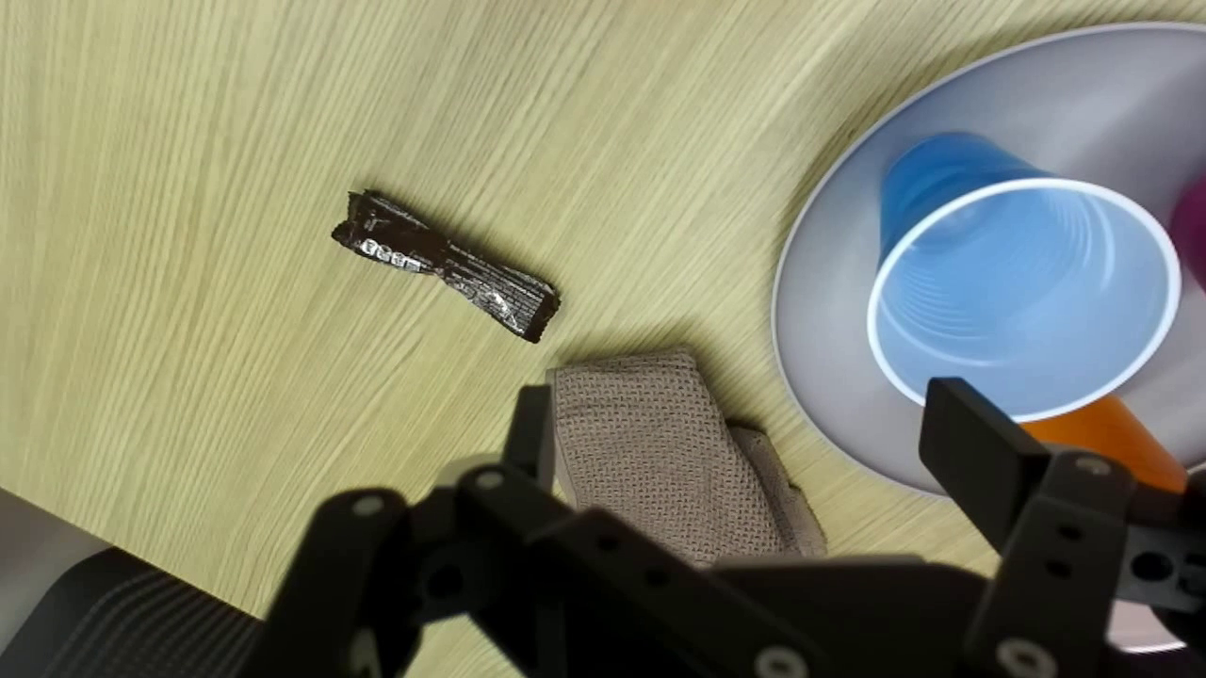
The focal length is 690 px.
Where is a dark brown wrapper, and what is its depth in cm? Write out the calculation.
Position in the image: (382, 232)
Edges: (348, 213), (548, 319)
Size in the image = sqrt((548 - 348)**2 + (319 - 213)**2) = 226 px
Actual size ~ 12.4 cm
Depth = focal length * actual size / size in the image = 690 * 12.4 / 226 = 37.9 cm
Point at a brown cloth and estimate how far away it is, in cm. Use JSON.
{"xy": [689, 478], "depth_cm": 41.3}
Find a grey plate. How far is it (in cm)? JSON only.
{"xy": [1086, 97], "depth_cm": 29.8}
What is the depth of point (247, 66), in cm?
36.3
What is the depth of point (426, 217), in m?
0.39
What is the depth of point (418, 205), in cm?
38.9
